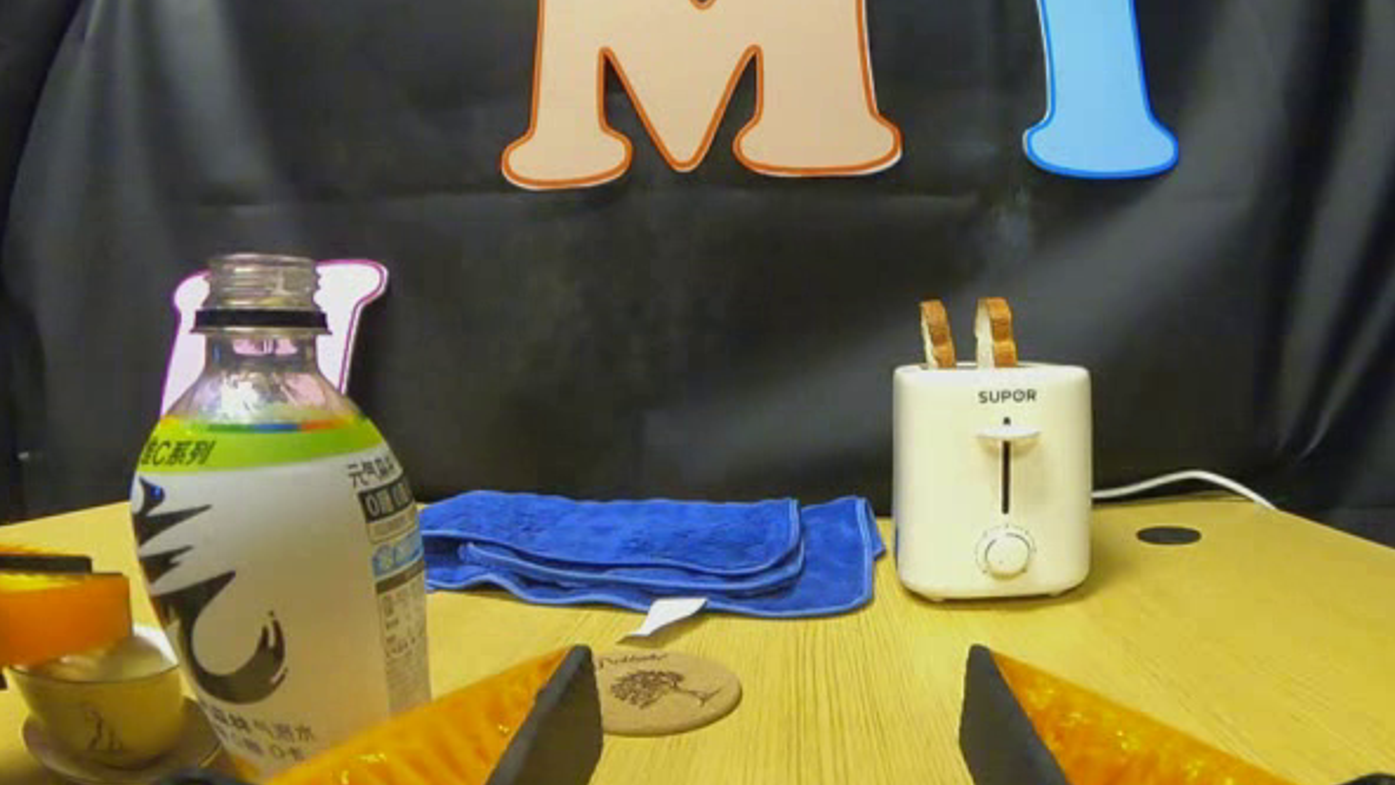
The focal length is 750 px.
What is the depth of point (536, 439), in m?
0.716
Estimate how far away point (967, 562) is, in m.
0.453
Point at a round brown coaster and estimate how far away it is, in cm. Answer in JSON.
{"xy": [665, 694], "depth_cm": 34.1}
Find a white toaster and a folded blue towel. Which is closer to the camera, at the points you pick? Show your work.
White toaster: at (995, 479), depth ≈ 44.9 cm
Folded blue towel: at (637, 545), depth ≈ 53.0 cm
Compare the depths: 44.9 < 53.0
Closer: white toaster
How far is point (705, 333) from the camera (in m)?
0.705
